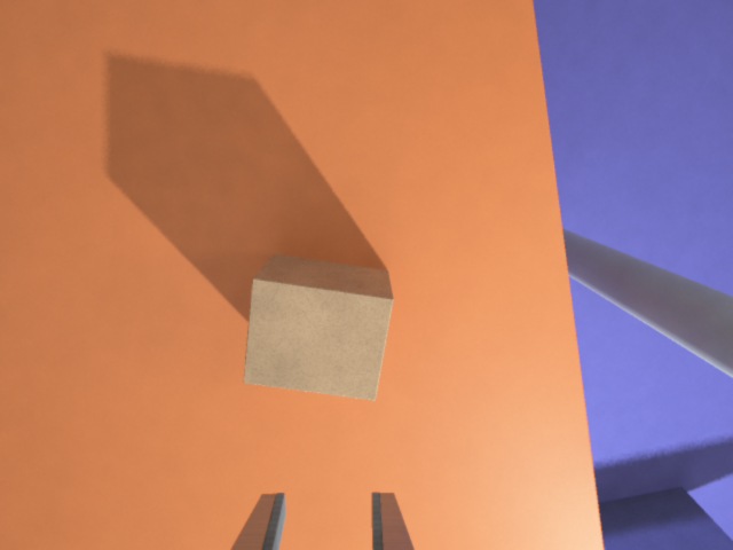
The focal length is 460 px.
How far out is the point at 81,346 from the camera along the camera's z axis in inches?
18.97

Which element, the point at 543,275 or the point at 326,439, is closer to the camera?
the point at 543,275

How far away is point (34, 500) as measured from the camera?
0.532 metres

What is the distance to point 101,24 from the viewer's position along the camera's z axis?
40.2cm

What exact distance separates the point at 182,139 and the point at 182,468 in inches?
14.11

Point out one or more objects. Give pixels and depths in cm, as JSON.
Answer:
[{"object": "box", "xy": [317, 327], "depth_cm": 37.9}]

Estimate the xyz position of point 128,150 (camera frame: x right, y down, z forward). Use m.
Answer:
(-0.222, -0.116, 0.430)

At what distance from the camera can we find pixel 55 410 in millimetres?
501

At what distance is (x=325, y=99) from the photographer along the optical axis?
41.9 centimetres

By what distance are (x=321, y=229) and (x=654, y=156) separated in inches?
49.37

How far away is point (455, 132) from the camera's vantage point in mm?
426

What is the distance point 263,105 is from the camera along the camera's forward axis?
1.378ft

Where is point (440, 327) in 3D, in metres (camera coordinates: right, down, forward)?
(0.076, 0.054, 0.477)

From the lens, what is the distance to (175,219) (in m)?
0.447

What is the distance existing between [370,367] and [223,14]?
12.97 inches

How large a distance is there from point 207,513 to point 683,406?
5.193 ft

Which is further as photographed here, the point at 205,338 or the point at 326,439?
the point at 326,439

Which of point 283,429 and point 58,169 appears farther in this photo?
point 283,429
